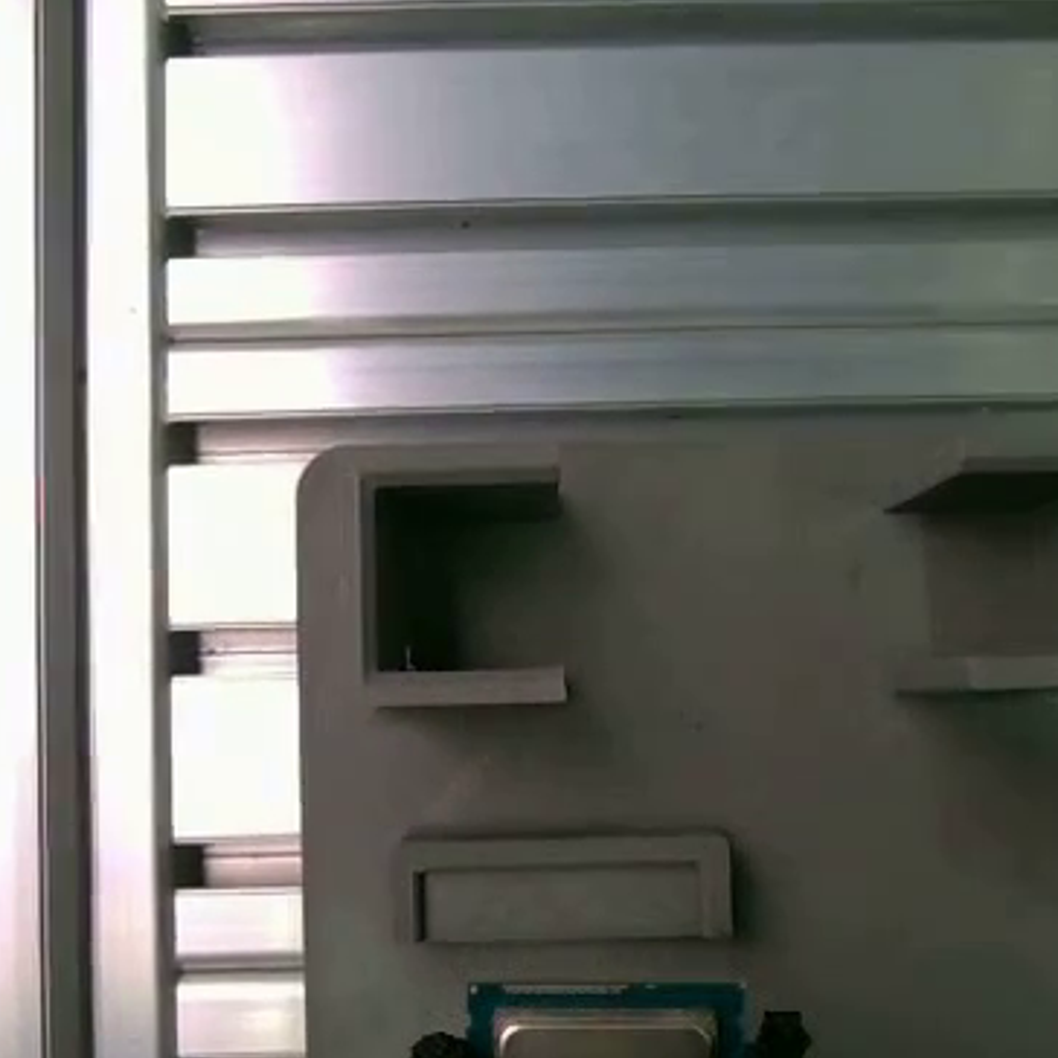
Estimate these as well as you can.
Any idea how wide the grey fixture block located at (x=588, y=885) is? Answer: My estimate is 1.8 cm.
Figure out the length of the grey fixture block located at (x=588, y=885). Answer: around 5.7 cm
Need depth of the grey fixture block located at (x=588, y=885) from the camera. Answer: Looks like 20.1 cm.
